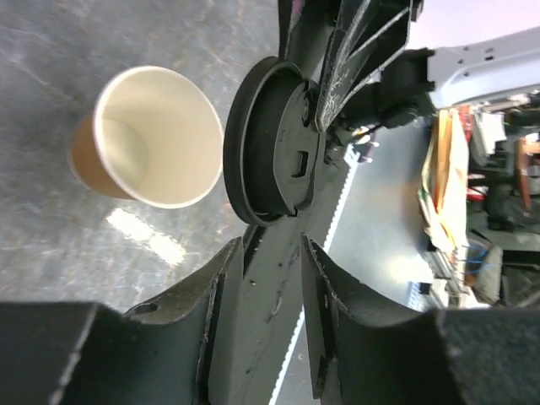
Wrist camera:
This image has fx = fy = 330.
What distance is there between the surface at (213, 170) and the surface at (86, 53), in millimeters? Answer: ~143 millimeters
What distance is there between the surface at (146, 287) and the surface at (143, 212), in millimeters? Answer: ~65 millimeters
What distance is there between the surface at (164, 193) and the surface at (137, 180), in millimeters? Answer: ~65 millimeters
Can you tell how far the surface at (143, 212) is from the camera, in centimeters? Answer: ~28.7 centimeters
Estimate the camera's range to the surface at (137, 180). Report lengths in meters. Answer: ~0.282 meters
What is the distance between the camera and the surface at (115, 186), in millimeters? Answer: ~192 millimeters
